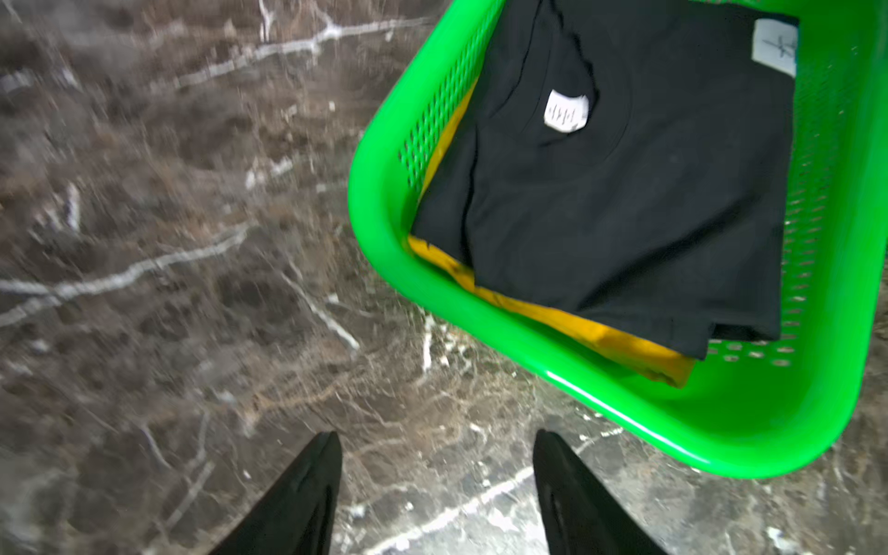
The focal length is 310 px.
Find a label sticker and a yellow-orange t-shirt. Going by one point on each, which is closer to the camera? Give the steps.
Label sticker: at (775, 45), depth ≈ 22.9 cm
Yellow-orange t-shirt: at (625, 341), depth ≈ 19.8 cm
Depths: 19.8 < 22.9
Closer: yellow-orange t-shirt
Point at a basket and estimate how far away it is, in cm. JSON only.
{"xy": [553, 371], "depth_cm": 14.4}
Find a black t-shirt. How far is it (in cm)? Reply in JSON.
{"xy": [625, 193], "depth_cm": 20.8}
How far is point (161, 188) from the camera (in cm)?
27.7
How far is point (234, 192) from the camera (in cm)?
27.6
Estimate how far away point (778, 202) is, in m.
0.196
